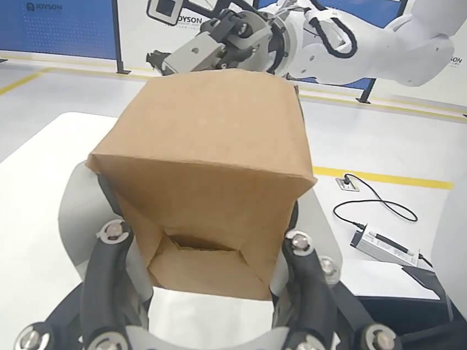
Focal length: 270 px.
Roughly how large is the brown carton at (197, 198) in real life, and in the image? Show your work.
Real size ≈ 10.8 cm
Edges: (187, 290), (213, 71)
Size in the image = sqrt((213 - 187)^2 + (290 - 71)^2) = 221 px
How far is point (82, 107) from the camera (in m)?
2.213
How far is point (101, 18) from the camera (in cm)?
275.6
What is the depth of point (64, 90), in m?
2.487
